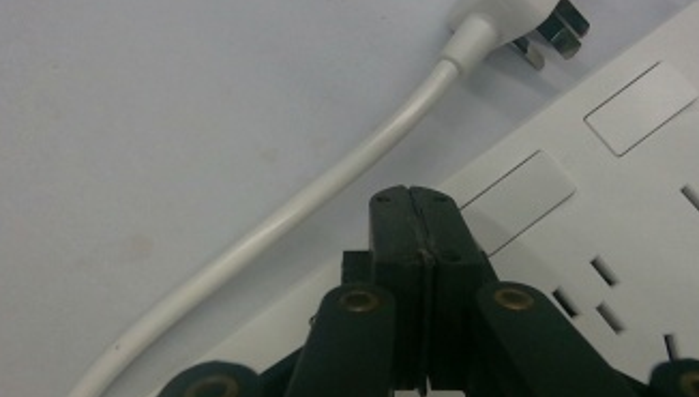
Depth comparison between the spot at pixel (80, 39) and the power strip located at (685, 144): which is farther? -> Probably the spot at pixel (80, 39).
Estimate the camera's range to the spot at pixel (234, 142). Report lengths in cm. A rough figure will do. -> Depth: 15 cm.
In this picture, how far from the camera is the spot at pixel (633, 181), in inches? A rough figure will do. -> Somewhere near 5 in.
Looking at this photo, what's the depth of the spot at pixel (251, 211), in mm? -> 146 mm.
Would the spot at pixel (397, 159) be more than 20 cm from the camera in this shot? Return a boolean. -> False
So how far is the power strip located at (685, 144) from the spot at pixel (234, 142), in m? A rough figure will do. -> Best guess: 0.13 m.
